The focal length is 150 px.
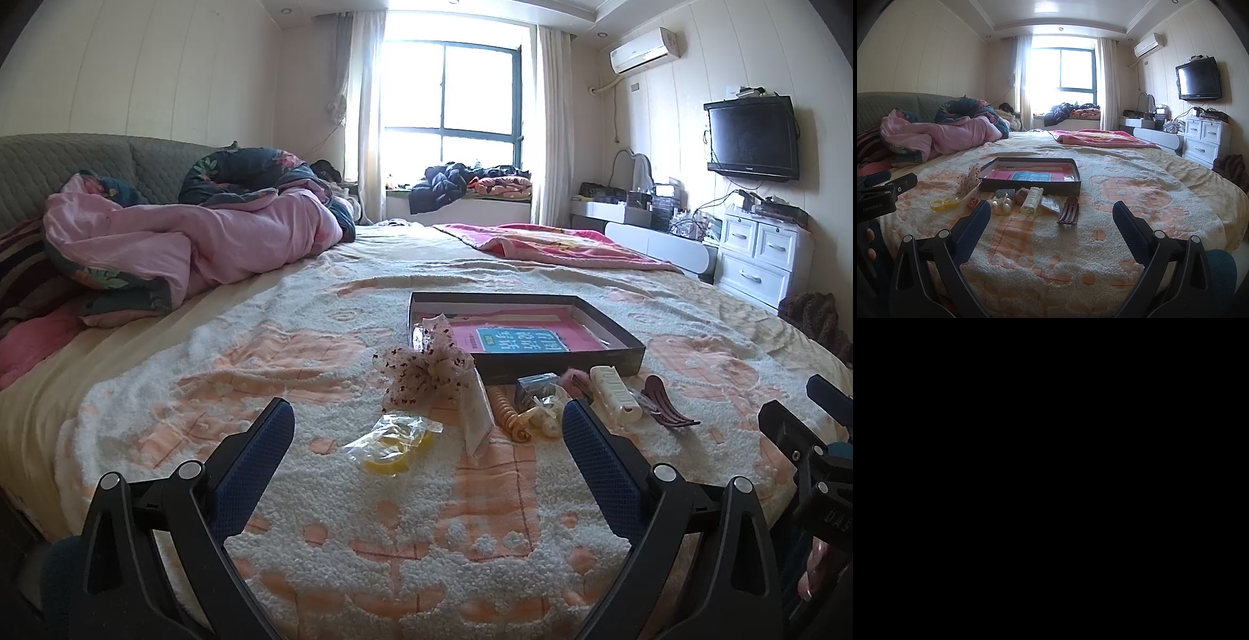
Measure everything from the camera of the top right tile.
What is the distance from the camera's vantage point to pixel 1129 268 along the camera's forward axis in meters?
0.146

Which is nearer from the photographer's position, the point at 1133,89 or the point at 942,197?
the point at 942,197

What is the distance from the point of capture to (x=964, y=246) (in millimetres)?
62

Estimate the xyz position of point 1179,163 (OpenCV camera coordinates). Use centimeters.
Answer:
(67.9, 1.3, 58.1)

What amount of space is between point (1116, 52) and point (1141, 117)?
162.3cm

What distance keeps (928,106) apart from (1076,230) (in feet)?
5.995

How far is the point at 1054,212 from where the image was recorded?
28.8 centimetres

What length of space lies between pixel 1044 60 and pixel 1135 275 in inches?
158.41

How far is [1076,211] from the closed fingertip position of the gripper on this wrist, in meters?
0.163

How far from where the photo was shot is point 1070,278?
14.6 centimetres

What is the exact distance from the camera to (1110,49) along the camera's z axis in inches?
94.71

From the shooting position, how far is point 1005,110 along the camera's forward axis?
2776mm

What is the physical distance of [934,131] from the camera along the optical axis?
27.86 inches

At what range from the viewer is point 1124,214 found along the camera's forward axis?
89 millimetres

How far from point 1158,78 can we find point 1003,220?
2958 millimetres

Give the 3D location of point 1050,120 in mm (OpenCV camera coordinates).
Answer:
(-19, -819, 2976)

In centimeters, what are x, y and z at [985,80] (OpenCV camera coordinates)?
(-145.5, -179.4, 277.3)

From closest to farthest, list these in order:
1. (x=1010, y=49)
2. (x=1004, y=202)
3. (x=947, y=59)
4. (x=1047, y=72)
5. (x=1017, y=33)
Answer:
(x=1004, y=202)
(x=947, y=59)
(x=1017, y=33)
(x=1010, y=49)
(x=1047, y=72)

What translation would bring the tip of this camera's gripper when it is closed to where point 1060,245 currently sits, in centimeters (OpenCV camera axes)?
(1.2, 8.9, 7.0)

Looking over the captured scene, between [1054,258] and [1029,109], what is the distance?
2.887m

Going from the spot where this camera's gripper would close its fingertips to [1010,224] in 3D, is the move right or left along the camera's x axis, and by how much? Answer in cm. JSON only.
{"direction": "left", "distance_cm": 7.2}

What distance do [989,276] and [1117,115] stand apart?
327.1 centimetres

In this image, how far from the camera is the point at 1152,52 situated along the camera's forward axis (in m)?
1.739

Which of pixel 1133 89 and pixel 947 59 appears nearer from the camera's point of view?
pixel 947 59

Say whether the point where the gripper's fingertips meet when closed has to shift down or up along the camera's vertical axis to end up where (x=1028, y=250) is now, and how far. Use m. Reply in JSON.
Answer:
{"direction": "down", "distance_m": 0.095}

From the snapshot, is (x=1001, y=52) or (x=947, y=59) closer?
(x=947, y=59)

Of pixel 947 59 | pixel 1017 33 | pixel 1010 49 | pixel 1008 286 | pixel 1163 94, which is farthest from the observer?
pixel 1010 49
